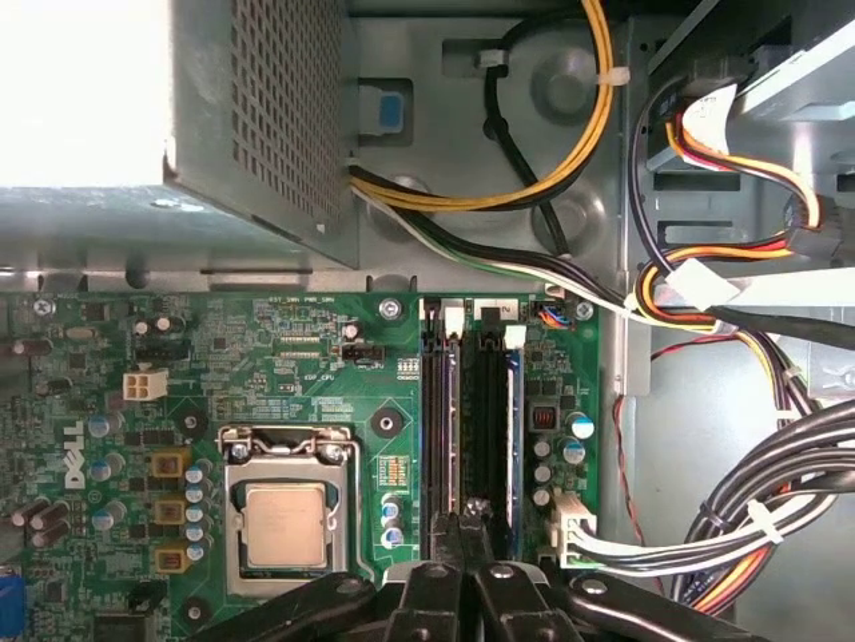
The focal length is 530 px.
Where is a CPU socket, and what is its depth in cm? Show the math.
Pixel: (287, 514)
Endpoints: (225, 511), (350, 511)
Size in the image = 350 − 225 = 125 px
Physical size ≈ 4.7 cm
Distance = focal length × physical size ÷ size in the image = 530 × 4.7 ÷ 125 = 19.9 cm
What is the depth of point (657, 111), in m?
0.168
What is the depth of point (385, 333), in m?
0.200
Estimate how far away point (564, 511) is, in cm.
18.2
